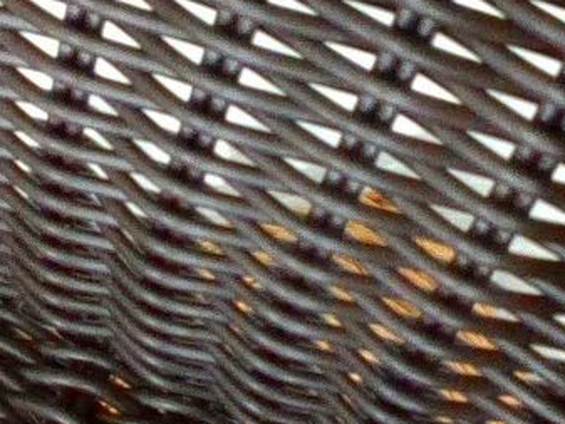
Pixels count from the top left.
farther-by the spot at pixel (62, 138) vs the spot at pixel (364, 86): 2.4 cm
point-to-point distance the spot at pixel (47, 165)–the spot at pixel (364, 86): 6.1 cm
depth reading for the spot at pixel (304, 111): 15.6 cm
